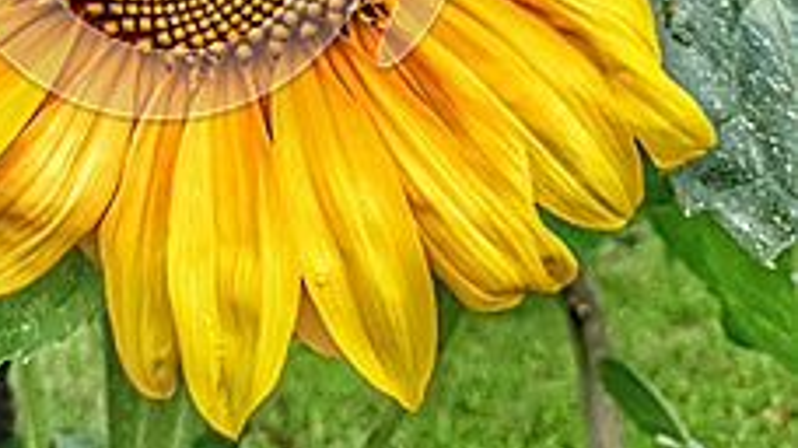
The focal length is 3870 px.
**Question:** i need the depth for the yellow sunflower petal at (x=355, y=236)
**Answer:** 0.624 meters

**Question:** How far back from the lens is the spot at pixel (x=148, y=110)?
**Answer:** 0.639 meters

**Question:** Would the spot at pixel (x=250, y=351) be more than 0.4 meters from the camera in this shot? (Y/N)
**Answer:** Y

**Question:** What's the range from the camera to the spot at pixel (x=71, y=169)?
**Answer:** 0.633 meters

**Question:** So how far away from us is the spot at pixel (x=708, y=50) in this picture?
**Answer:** 0.680 meters

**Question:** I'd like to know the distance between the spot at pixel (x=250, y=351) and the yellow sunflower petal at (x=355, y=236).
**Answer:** 0.025 meters

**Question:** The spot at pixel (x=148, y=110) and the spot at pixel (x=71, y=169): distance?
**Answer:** 0.017 meters

